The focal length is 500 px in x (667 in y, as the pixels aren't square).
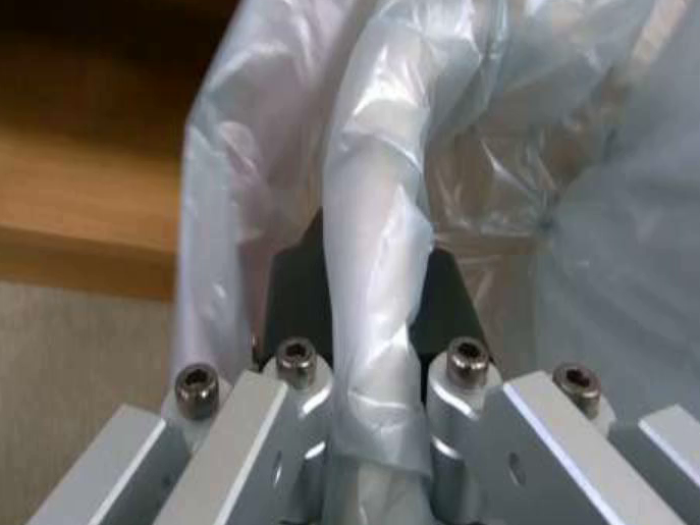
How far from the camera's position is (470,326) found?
0.11 m

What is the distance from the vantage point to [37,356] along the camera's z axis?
1.245 feet

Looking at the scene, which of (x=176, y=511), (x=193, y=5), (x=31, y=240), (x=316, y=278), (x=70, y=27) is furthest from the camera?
(x=193, y=5)

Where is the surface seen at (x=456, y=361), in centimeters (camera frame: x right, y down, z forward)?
(2.0, 1.4, 9.6)

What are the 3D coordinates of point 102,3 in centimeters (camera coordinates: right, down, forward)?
(-27.4, -21.4, 51.9)

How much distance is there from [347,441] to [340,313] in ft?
0.06

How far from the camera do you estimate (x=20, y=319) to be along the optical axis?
1.275 ft

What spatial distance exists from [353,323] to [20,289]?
40.8 cm

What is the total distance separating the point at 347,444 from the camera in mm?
98

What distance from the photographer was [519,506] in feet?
0.28

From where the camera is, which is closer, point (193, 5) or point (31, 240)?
point (31, 240)

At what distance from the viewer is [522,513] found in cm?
8.5

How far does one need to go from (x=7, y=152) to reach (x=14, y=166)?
1.4 cm

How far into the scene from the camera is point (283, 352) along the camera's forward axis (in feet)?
0.32

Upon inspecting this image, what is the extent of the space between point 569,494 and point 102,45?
0.54 metres

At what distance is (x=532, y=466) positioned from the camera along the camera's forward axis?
3.18 inches

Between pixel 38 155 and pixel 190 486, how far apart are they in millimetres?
410

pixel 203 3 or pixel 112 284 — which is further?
pixel 203 3

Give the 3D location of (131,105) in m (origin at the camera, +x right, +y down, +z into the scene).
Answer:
(-0.210, -0.113, 0.459)

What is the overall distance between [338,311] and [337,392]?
0.043ft

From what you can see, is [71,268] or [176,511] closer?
[176,511]

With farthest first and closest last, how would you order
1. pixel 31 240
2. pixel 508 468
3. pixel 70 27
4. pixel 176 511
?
pixel 70 27 → pixel 31 240 → pixel 508 468 → pixel 176 511

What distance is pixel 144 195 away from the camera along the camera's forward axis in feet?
1.35
